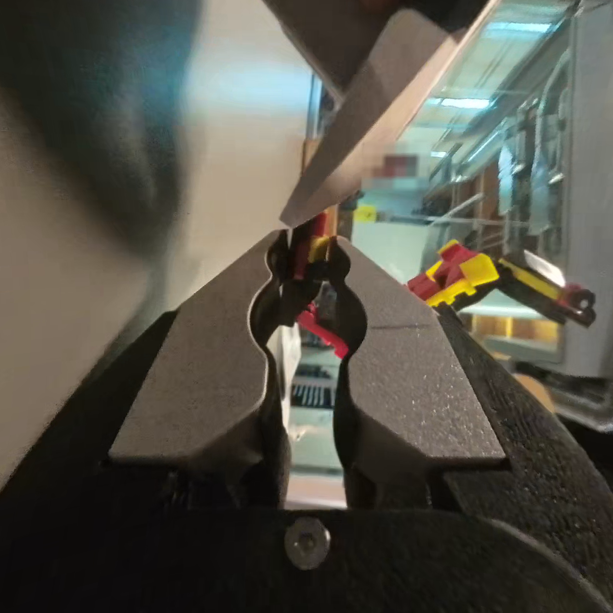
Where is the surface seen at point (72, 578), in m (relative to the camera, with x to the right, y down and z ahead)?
(-0.028, 0.032, 0.051)

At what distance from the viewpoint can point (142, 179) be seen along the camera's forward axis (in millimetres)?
93

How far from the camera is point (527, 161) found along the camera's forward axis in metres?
4.030

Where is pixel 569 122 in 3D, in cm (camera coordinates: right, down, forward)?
(193.8, -137.6, 272.7)

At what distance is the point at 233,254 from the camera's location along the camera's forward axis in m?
0.188

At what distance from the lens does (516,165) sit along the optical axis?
13.579ft

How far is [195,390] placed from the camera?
0.256 ft

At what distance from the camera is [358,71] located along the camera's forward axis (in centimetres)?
9.0

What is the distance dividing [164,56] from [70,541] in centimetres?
10.4

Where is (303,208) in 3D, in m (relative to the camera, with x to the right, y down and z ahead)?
(-0.001, -0.029, 0.111)

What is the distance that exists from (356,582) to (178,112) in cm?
11.4

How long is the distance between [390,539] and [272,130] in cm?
25.4

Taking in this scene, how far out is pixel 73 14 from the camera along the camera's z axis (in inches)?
2.46

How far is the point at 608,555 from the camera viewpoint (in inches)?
2.17

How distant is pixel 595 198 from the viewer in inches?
107.09
